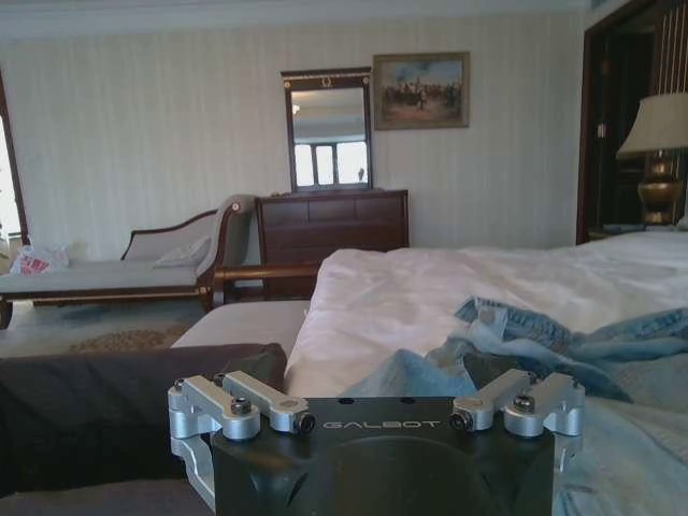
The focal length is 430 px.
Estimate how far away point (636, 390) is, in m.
0.508
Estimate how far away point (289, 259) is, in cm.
328.5
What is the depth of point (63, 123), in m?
3.536
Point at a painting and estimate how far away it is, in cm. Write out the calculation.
Pixel: (421, 88)
Edges: (375, 92), (468, 90)
Size in pixels = sqrt((468 - 375)^2 + (92 - 90)^2) = 93 px
Real size: about 77.8 cm
Depth = focal length * real size / size in pixels = 430 * 77.8 / 93 = 359.7 cm
